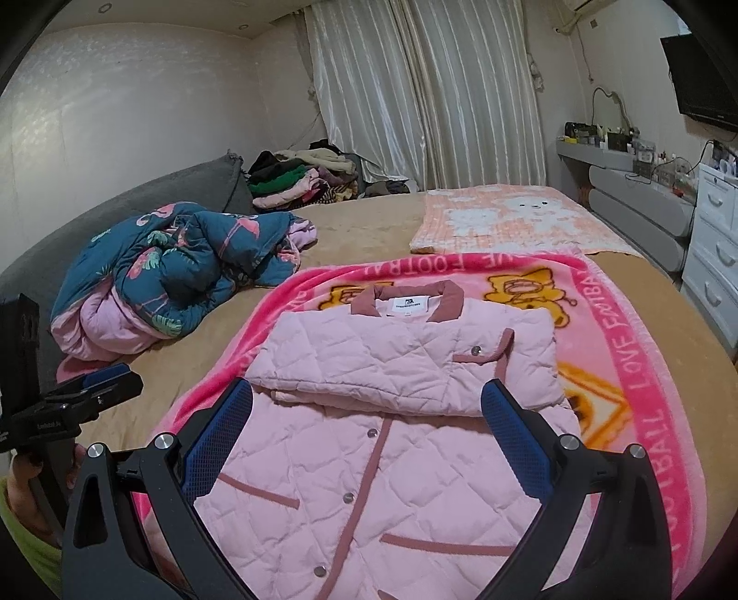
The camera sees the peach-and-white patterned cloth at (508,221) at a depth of 3.2 ft.
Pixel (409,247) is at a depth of 3.1 ft.
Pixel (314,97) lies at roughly 7.6 ft from the camera.
